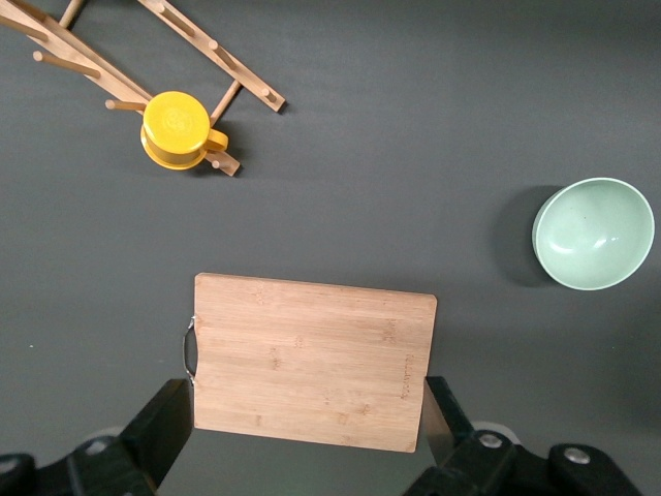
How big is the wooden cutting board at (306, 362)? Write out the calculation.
Actual span ~ 32.2 cm
Endpoints: (198, 351), (424, 374)
Apparent span = sqrt((424 - 198)**2 + (374 - 351)**2) = 227 px
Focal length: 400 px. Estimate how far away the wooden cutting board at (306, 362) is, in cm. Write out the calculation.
Distance from the camera = focal length * actual span / apparent span = 400 * 32.2 / 227 = 56.7 cm
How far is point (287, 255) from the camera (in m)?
0.549
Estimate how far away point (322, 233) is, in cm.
54.0
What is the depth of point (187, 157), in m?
0.446
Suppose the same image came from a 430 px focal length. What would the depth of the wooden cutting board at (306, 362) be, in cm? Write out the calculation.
Distance from the camera = focal length * actual span / apparent span = 430 * 32.2 / 227 = 61.0 cm
